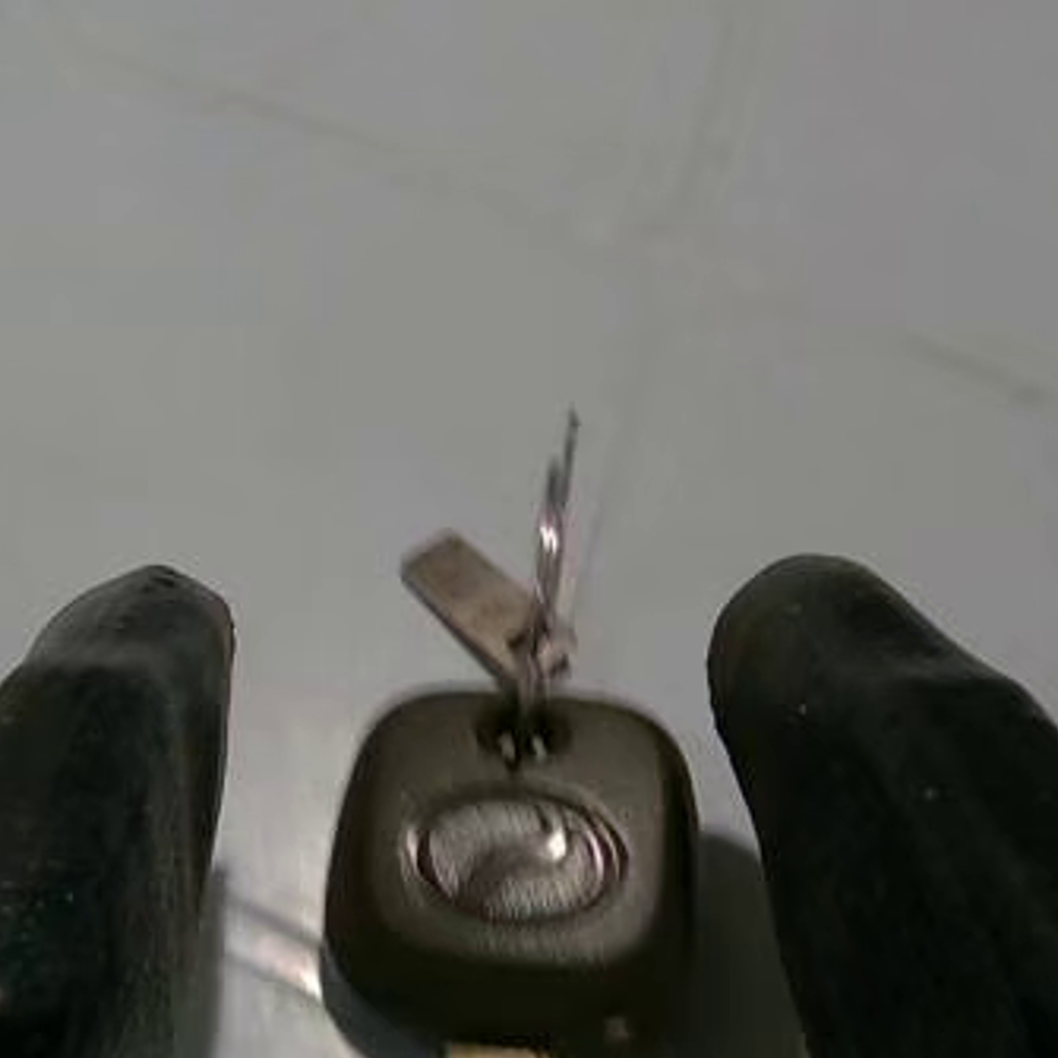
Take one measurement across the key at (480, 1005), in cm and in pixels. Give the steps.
Actual size ≈ 2.6 cm
Edges: (362, 999), (671, 1017)
Size in pixels = √((671 - 362)² + (1017 - 999)²) = 310 px
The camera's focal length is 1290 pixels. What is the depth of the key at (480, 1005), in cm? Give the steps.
Depth = focal length × actual size / size in pixels = 1290 × 2.6 / 310 = 10.8 cm
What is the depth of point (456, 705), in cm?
11.9
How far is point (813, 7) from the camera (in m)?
0.217
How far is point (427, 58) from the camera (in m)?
0.203
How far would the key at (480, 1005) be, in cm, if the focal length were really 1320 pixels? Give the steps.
Depth = focal length × actual size / size in pixels = 1320 × 2.6 / 310 = 11.1 cm
